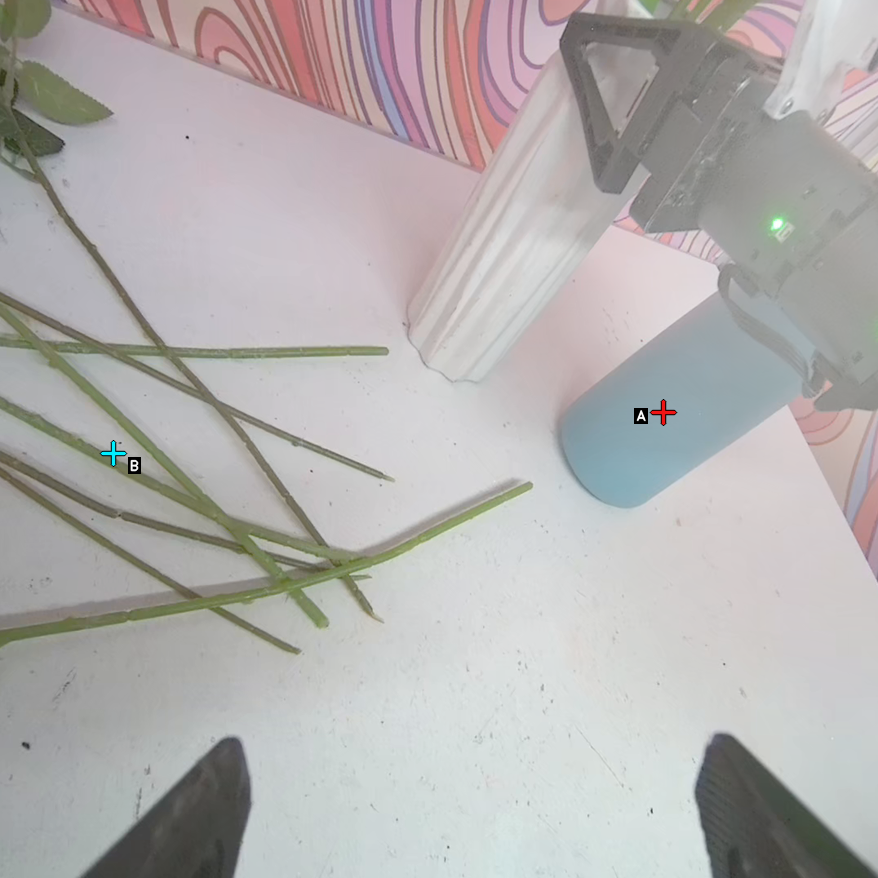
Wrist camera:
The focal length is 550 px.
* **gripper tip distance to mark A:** 33cm.
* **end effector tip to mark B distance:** 26cm.
